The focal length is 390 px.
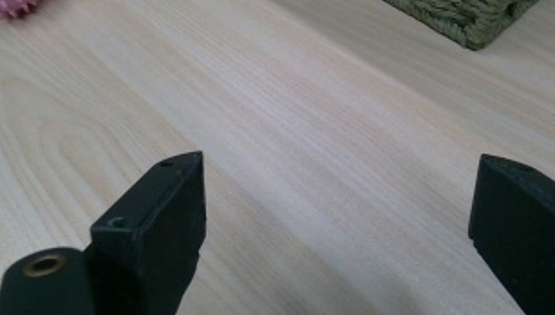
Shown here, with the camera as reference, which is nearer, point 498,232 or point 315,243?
point 498,232

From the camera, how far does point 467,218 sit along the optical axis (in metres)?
0.137

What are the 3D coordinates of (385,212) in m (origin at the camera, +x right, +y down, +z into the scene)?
(0.039, 0.020, 0.140)

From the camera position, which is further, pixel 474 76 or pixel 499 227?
pixel 474 76

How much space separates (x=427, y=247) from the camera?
0.133m

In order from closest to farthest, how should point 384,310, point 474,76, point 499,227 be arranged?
1. point 499,227
2. point 384,310
3. point 474,76

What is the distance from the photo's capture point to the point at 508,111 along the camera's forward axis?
0.161m

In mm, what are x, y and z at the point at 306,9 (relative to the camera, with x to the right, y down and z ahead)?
(15, -77, 203)

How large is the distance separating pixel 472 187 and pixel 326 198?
55 millimetres

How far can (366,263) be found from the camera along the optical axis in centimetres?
13.1

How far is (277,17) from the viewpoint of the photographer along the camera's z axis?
201 mm

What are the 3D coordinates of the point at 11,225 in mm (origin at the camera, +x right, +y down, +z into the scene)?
(-95, 24, 146)

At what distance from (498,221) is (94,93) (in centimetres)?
16.6

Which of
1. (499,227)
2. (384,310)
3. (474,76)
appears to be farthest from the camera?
(474,76)

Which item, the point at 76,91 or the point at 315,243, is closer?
the point at 315,243

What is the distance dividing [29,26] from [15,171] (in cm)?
9.0

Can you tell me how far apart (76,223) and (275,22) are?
0.128 m

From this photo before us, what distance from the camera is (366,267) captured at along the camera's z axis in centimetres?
13.1

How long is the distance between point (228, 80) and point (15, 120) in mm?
92

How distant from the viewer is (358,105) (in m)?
0.167

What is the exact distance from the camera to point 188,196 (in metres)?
0.086

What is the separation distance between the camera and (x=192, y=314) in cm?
12.7

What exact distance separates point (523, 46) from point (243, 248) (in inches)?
6.38
